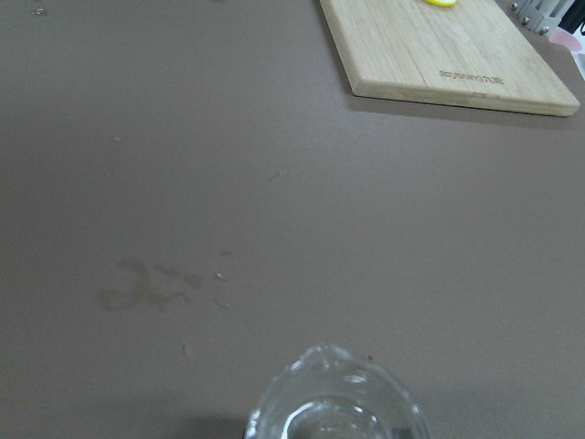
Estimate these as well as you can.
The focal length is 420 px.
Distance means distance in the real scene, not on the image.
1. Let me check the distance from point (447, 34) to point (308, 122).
Measured in 3D, the distance from point (447, 34) to point (308, 122) is 220 mm.
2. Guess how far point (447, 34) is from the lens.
The camera sees point (447, 34) at a depth of 441 mm.
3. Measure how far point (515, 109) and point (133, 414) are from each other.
Going straight from point (515, 109) to point (133, 414) covers 406 mm.
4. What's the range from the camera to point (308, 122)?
The estimated depth of point (308, 122) from the camera is 329 mm.
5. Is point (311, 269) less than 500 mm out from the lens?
yes
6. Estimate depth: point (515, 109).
The camera's distance to point (515, 109) comes out to 405 mm.
